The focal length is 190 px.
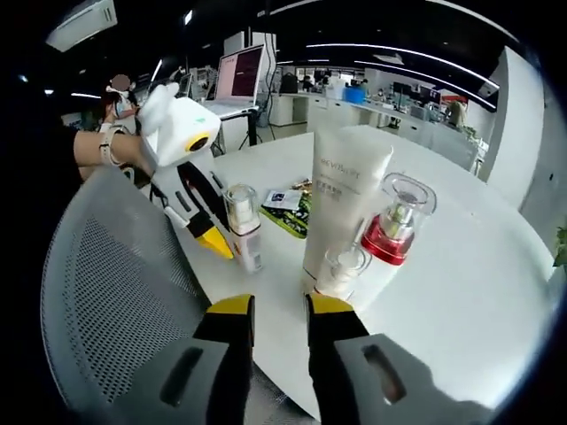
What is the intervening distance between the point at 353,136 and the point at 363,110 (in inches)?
118.89

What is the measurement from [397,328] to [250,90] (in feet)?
2.314

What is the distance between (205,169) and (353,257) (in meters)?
0.189

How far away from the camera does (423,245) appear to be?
0.258 m

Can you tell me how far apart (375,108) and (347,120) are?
464mm

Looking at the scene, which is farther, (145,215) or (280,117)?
(280,117)

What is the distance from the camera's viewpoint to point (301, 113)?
3.371m

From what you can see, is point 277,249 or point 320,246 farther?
point 277,249

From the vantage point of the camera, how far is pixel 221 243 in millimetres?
200

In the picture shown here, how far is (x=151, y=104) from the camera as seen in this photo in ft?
0.355

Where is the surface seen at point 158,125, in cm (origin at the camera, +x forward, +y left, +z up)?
(12.7, 11.0, 7.7)

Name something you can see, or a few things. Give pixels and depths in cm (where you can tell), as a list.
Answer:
- sachets [287,205]: 33.9 cm
- red-collared bottle [396,226]: 10.1 cm
- small bottle [244,226]: 17.2 cm
- lit monitor [237,75]: 55.3 cm
- white tube [342,204]: 12.9 cm
- mesh tray [105,301]

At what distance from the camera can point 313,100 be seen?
260.5 cm

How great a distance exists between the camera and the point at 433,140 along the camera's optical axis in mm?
834

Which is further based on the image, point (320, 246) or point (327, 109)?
point (327, 109)

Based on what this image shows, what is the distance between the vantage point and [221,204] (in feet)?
0.721

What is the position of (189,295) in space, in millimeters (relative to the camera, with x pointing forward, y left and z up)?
(207, 122, -110)

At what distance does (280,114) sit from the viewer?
10.618ft
